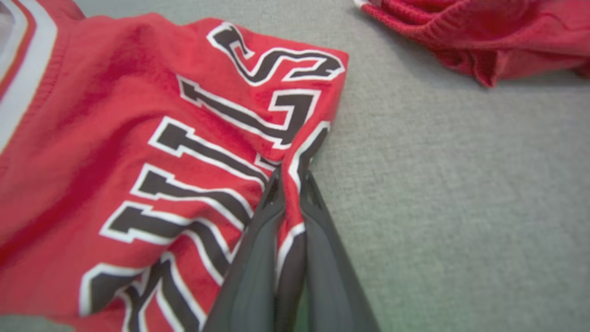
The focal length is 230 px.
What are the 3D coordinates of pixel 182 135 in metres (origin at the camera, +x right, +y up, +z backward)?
(-0.045, 0.012, -0.092)

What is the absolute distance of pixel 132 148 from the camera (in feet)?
0.285

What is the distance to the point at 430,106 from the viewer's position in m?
0.115

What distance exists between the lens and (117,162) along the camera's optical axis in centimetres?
8.6

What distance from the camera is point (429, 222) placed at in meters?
0.086

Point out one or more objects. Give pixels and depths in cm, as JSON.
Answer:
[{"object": "garment", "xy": [138, 152], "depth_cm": 8.6}]

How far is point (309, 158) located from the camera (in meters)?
0.095

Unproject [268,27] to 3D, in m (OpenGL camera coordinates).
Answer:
(-0.017, 0.096, -0.157)

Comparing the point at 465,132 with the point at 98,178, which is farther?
the point at 465,132

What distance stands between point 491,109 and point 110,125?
0.567 ft

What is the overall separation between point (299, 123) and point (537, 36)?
0.384ft

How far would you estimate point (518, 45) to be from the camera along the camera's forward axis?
0.100 m

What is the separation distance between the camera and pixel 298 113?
0.100 meters

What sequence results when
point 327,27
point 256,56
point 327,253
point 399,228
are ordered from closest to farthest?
1. point 327,253
2. point 399,228
3. point 256,56
4. point 327,27

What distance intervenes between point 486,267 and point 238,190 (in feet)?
0.305

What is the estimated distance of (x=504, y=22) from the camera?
9.7cm

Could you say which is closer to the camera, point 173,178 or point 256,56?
point 173,178

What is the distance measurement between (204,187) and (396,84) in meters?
0.111
